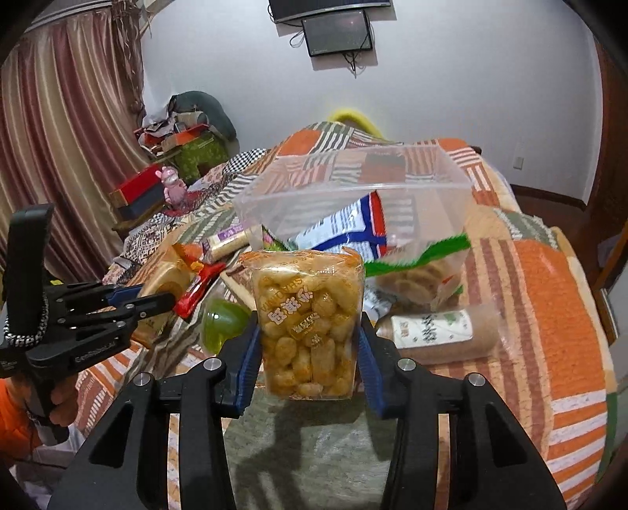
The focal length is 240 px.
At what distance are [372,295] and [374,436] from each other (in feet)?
0.309

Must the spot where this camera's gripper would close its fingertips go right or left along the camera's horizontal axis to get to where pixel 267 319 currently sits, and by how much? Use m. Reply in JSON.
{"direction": "left", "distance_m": 0.018}

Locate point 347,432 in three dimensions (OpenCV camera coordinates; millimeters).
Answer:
(25, 106, 122)

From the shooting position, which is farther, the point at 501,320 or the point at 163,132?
the point at 163,132

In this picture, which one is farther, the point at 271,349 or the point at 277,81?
the point at 277,81

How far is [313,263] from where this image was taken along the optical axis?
0.342ft

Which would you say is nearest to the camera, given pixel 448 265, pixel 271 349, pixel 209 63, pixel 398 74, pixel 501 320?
pixel 271 349

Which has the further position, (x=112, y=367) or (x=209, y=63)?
(x=209, y=63)

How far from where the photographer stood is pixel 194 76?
132.3 centimetres

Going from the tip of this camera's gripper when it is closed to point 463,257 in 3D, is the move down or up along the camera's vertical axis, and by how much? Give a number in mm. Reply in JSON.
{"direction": "up", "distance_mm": 39}

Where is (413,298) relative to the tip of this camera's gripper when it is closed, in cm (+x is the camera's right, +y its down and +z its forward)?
(7.0, -1.2, 2.0)

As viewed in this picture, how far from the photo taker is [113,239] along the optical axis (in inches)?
50.72

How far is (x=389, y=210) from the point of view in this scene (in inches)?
8.03

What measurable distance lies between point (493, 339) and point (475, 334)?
2.1 centimetres

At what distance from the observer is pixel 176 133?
1379 mm

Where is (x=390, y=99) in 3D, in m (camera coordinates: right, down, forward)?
(0.511, -0.986, 1.180)

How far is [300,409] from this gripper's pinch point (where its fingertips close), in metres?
0.064

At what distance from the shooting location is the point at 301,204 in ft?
0.751

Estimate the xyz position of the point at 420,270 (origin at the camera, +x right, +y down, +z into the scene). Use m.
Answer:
(0.070, 0.006, 0.138)

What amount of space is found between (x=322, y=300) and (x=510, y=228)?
276 millimetres

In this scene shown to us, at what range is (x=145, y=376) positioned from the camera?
0.064 m

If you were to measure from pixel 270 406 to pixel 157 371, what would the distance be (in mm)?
142

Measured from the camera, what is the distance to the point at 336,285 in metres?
0.099

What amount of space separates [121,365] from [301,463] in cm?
26.1

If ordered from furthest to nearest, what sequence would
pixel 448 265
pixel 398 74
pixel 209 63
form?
pixel 209 63 > pixel 398 74 > pixel 448 265

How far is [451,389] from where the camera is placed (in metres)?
0.064

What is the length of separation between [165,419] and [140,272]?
47.4cm
